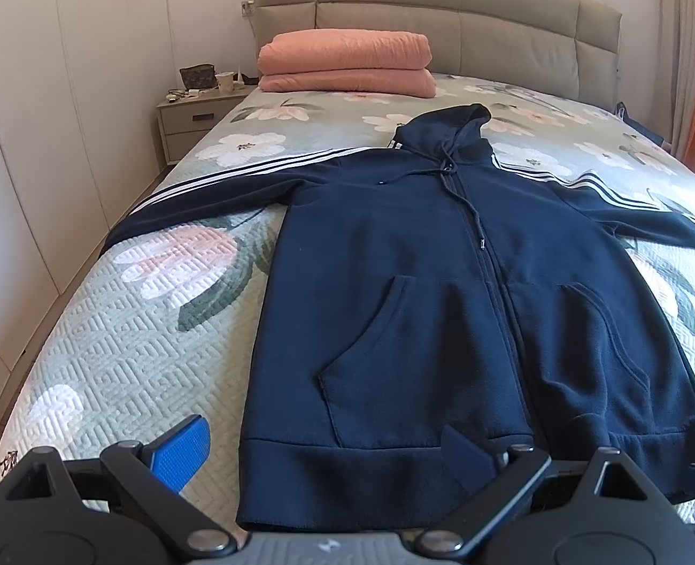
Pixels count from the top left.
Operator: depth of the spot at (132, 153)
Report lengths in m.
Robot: 1.509 metres.
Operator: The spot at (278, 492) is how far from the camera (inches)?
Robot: 9.1 inches.
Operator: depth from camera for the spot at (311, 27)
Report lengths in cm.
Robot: 156.5 centimetres.
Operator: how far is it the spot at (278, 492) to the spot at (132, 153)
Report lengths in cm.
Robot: 171.0 centimetres.
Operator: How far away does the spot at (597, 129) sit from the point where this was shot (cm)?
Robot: 122.1 centimetres.
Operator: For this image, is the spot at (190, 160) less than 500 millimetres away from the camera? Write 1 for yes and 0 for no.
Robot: 0
